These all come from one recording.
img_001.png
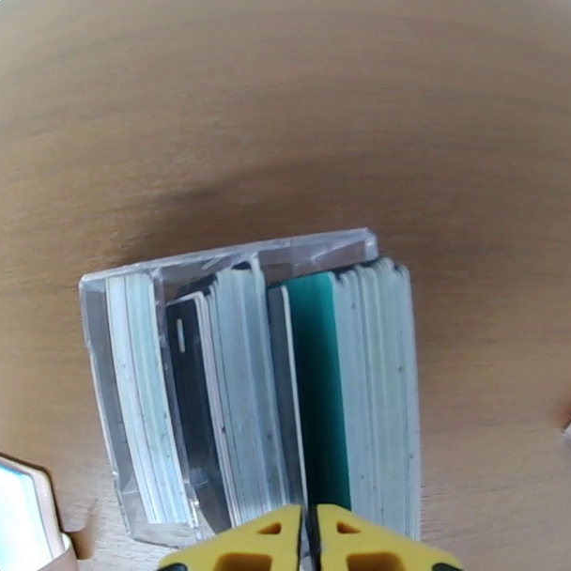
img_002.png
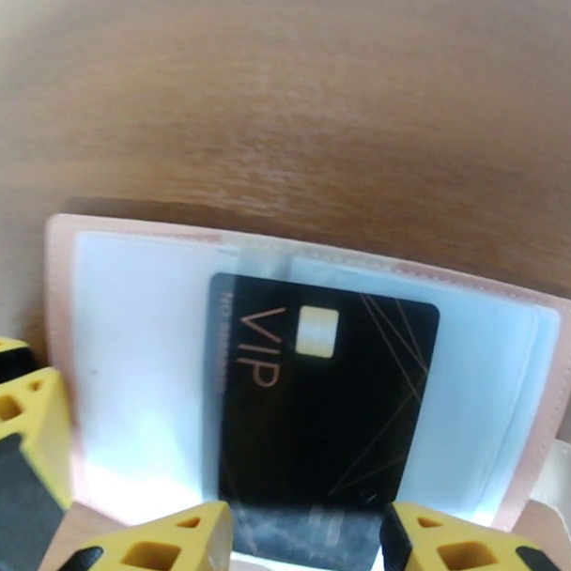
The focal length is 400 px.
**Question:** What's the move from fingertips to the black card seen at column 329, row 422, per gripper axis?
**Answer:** Left 0.0 centimetres; up 1.5 centimetres; forward 1.7 centimetres.

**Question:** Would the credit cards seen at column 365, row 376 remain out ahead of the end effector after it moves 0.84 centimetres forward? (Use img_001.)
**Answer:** Yes.

